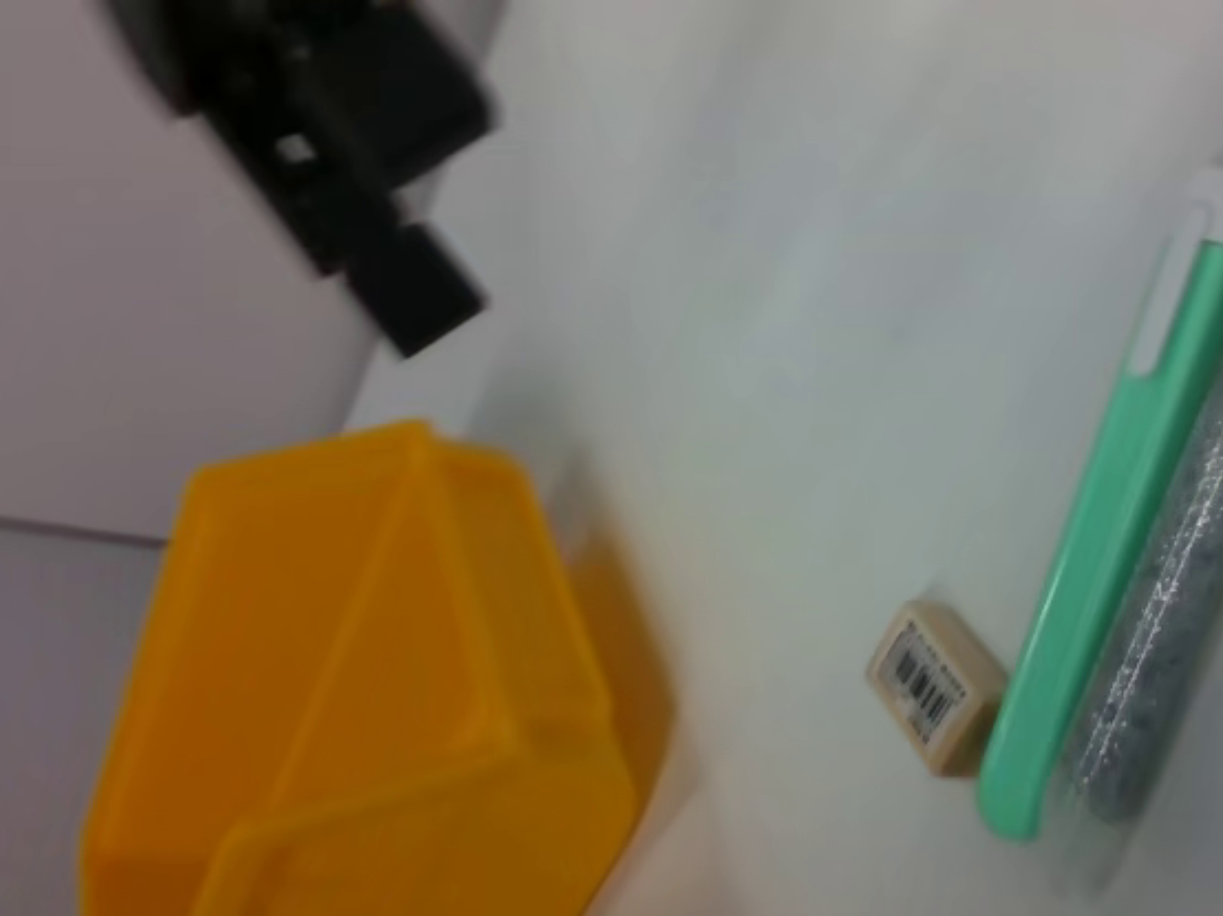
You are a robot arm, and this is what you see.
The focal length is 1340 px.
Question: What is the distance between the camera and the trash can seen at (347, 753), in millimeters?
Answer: 487 mm, roughly.

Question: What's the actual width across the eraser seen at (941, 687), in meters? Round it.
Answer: 0.03 m or so.

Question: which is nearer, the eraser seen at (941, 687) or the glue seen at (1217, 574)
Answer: The glue.

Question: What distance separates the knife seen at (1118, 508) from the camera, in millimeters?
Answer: Estimated at 237 mm.

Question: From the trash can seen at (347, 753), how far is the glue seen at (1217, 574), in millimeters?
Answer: About 344 mm apart.

